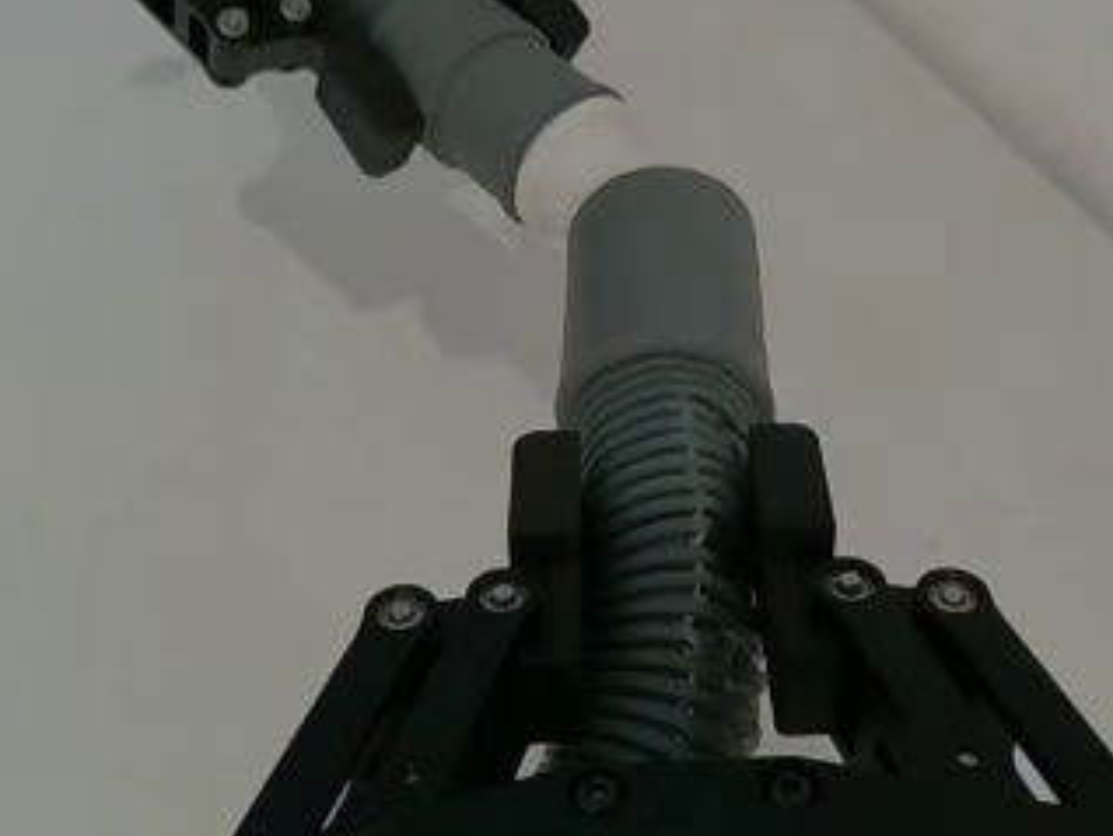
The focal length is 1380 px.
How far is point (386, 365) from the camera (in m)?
0.361
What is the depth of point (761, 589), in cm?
15.9
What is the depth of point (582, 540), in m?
0.160
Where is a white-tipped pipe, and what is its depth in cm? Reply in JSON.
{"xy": [589, 141], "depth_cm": 19.8}
